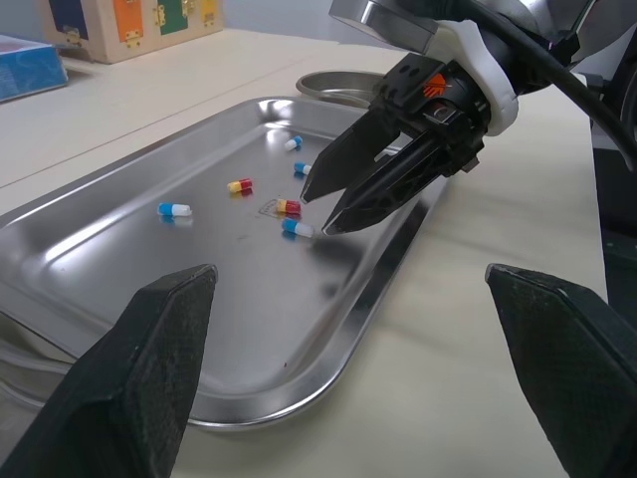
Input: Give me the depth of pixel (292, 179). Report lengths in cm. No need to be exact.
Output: 31 cm
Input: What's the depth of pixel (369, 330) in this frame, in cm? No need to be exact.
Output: 19 cm
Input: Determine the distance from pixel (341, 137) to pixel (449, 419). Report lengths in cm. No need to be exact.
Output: 16 cm
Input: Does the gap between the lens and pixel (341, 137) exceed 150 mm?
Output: Yep
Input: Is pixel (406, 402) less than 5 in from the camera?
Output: Nope
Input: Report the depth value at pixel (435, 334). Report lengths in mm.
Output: 186 mm
